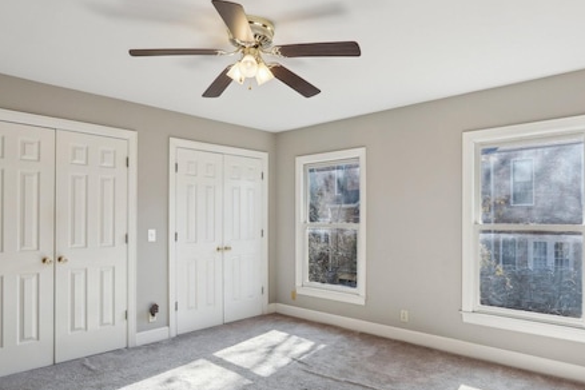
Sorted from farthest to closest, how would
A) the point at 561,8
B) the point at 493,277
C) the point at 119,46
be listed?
the point at 493,277
the point at 119,46
the point at 561,8

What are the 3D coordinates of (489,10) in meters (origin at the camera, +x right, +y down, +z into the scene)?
(1.13, -1.06, 2.38)

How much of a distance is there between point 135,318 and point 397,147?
324 centimetres

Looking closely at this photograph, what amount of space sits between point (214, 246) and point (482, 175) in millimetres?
3072

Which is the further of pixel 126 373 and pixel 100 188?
pixel 100 188

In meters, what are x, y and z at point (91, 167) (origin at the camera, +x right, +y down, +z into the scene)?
(-1.88, -0.24, 4.04)

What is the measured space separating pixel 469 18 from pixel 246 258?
3771mm

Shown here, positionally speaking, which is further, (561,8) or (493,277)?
(493,277)

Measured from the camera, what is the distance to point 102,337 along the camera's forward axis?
4006 mm

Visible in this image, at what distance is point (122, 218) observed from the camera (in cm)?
420

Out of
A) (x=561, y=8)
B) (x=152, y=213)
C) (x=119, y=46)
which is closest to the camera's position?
(x=561, y=8)

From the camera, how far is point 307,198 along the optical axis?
17.8ft

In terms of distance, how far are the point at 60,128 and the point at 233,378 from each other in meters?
2.66

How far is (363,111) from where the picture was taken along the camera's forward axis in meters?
4.58

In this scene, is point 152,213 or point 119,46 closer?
point 119,46

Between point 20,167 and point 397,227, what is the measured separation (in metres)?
3.50

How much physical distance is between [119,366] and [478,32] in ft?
12.6

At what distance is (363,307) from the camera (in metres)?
4.59

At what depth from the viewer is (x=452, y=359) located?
3593 millimetres

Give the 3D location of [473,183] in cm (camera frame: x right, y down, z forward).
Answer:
(170, -10, 378)

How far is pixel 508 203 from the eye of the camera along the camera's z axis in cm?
360

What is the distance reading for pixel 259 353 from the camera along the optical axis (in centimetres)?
389

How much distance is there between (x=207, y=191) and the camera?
4956 mm
